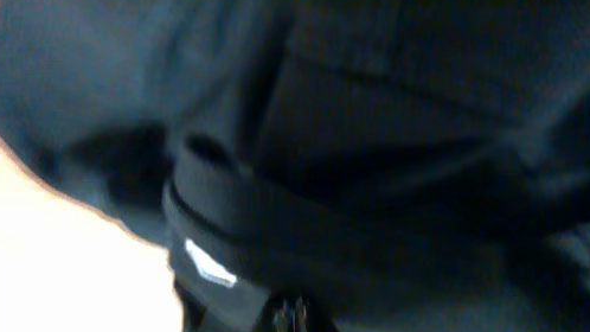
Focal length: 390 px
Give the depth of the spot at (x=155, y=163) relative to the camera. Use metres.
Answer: 0.154 metres
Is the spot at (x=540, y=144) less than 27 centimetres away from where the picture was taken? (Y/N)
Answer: Y
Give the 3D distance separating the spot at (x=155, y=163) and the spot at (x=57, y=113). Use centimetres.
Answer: 4.7 centimetres
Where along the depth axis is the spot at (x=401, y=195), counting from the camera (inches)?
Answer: 5.7 inches
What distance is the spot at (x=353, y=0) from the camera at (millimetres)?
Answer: 123 millimetres
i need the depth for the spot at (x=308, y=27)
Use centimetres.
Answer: 12.8 centimetres
